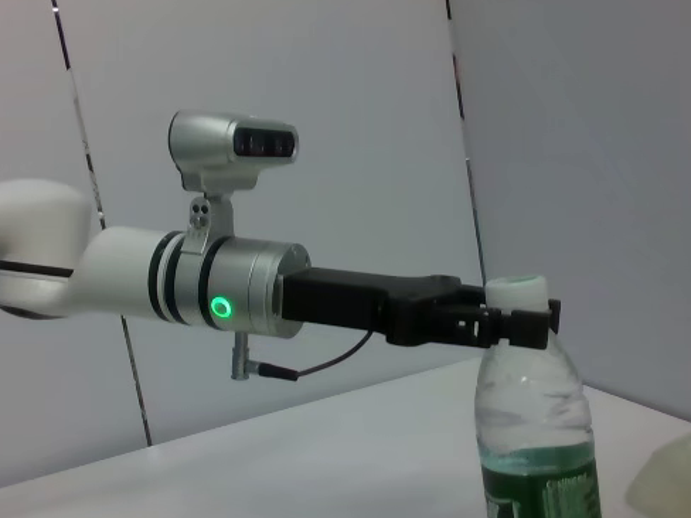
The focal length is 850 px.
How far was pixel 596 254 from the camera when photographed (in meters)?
0.791

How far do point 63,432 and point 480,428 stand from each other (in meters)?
0.545

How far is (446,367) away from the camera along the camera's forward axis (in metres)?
0.983

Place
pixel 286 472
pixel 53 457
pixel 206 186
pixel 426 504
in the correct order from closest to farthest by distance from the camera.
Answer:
pixel 206 186 < pixel 426 504 < pixel 286 472 < pixel 53 457

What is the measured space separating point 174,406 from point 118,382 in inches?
2.57

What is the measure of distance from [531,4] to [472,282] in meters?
0.316

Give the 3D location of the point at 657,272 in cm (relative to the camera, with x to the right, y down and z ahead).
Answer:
(25.9, 1.1, 72.4)

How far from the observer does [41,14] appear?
2.629 ft

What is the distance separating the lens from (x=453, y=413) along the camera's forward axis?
829mm

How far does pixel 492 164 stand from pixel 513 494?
529mm

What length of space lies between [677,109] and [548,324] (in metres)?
0.306

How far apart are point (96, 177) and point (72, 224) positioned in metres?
0.292

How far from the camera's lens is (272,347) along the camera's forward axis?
92.0 centimetres

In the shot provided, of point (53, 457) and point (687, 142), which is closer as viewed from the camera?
point (687, 142)

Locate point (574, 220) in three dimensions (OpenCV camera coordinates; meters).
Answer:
(0.213, -0.036, 0.809)

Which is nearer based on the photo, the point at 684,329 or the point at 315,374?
the point at 684,329

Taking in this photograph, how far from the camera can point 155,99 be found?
844 millimetres

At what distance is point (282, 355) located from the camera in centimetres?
92.5

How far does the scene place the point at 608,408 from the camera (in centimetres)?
78.3

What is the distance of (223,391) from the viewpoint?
35.84 inches

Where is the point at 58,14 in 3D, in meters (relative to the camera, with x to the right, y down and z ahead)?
(-0.267, -0.228, 0.806)

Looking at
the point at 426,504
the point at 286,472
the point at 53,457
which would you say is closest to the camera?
the point at 426,504
